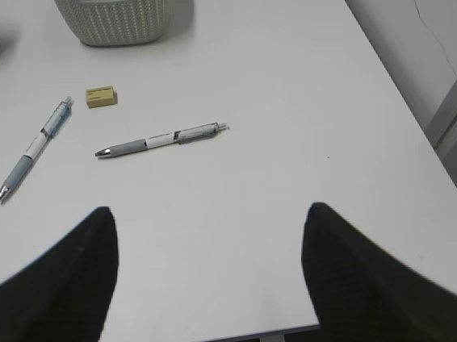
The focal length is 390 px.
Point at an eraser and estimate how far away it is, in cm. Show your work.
Position in the image: (99, 97)
Opposite edges: (87, 99), (115, 94)
Apparent size = √((115 - 87)² + (99 - 94)²) = 28 px
Real size ≈ 3.3 cm
Depth = focal length × real size / apparent size = 390 × 3.3 / 28 = 46.0 cm
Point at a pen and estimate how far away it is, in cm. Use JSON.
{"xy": [62, 111], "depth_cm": 45.4}
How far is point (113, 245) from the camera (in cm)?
11.5
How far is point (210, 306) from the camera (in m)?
0.327
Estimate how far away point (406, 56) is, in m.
0.507
